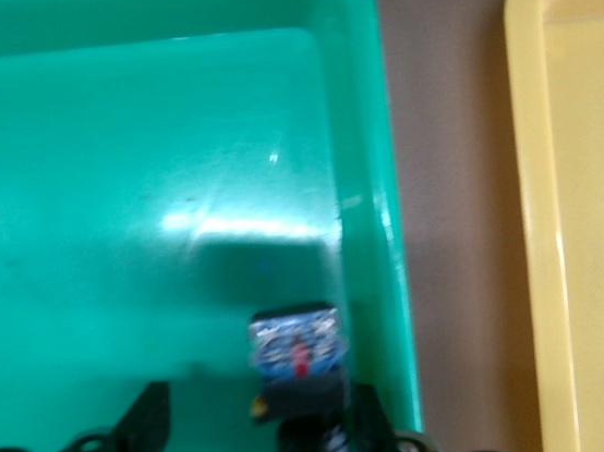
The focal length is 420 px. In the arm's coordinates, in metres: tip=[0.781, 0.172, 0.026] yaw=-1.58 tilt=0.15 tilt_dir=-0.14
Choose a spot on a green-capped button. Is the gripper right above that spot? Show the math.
Green-capped button: pixel (314, 442)
Spot straight below the gripper: (265, 403)
Gap right in the image ≈ 0.019 m
Gap up in the image ≈ -0.016 m
Image right, in the arm's axes = (cos(yaw), sin(yaw)) = (cos(-1.58), sin(-1.58)) = (-0.009, -1.000)
Image up, in the arm's axes = (-sin(yaw), cos(yaw)) = (1.000, -0.009)
Move = gap right × image right + gap up × image up = 0.019 × (-0.009, -1.000) + (-0.016) × (1.000, -0.009) = (-0.016, -0.019) m
Target = tip + move = (0.781, 0.172) + (-0.016, -0.019) = (0.765, 0.153) m
Length of the move = √((-0.016)² + (-0.019)²) = 0.025 m
Lined up (within 0.02 m)? 0.025 ≥ 0.02, so no
